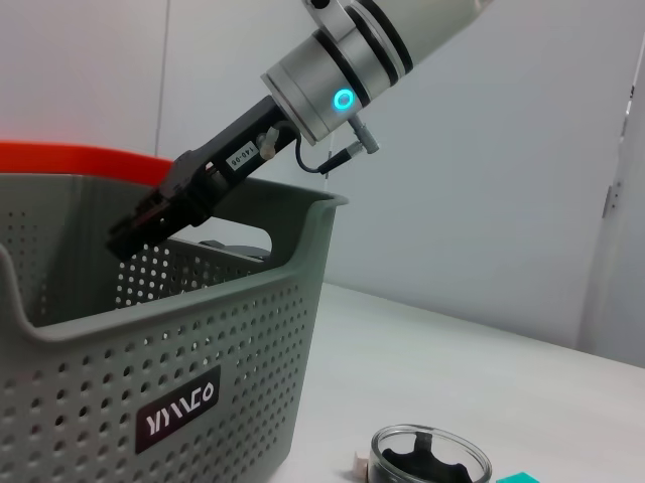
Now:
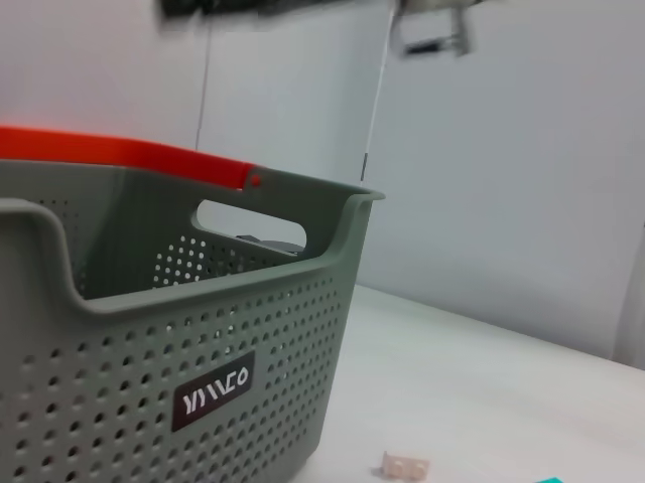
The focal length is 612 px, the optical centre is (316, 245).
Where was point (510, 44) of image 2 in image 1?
[469, 41]
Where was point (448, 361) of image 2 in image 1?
[417, 358]
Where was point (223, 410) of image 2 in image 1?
[188, 427]
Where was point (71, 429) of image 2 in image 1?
[29, 459]
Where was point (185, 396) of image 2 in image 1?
[149, 417]
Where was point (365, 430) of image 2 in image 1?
[336, 433]
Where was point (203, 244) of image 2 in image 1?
[166, 251]
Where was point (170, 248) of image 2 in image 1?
[133, 257]
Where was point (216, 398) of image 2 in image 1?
[181, 417]
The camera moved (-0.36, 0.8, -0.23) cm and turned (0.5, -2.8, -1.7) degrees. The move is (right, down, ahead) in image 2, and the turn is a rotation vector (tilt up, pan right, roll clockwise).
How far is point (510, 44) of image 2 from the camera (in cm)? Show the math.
In image 1: (469, 41)
Lens distortion: small
With the camera's turn undone = (469, 41) rotated by (-0.5, 2.8, 1.7) degrees = (507, 49)
Shift in y = 49 - 44 = 5 px, too small to triangulate
Depth by eye ~ 84.2 cm
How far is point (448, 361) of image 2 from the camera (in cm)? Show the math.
In image 1: (417, 358)
Lens distortion: small
With the camera's turn undone = (417, 358) rotated by (-0.5, 2.8, 1.7) degrees = (445, 368)
Shift in y = 368 - 361 = 7 px, too small to triangulate
Depth by eye ~ 68.8 cm
